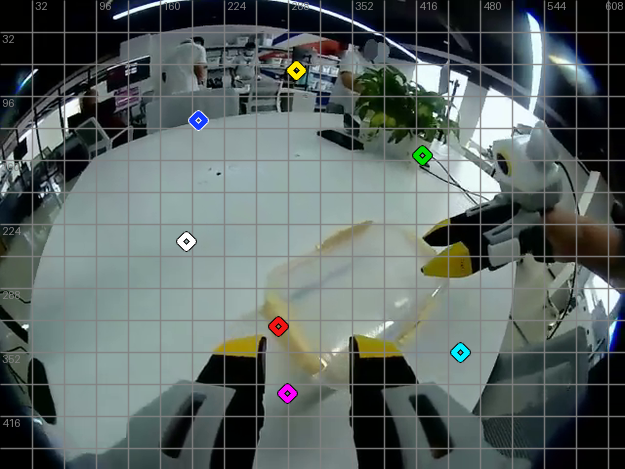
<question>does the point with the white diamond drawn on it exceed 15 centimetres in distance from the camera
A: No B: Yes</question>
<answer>B</answer>
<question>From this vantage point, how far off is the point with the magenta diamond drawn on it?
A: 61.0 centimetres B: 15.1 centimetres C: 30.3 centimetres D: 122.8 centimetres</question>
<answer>B</answer>
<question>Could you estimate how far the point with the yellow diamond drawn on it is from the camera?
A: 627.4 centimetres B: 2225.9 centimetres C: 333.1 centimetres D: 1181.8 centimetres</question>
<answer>C</answer>
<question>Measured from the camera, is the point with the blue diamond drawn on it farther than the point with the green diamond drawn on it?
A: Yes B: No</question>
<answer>A</answer>
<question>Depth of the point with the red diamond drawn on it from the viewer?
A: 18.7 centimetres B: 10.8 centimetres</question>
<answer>A</answer>
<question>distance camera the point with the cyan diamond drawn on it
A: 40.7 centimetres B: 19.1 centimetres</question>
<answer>B</answer>
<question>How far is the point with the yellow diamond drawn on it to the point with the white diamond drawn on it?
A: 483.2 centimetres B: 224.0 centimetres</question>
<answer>A</answer>
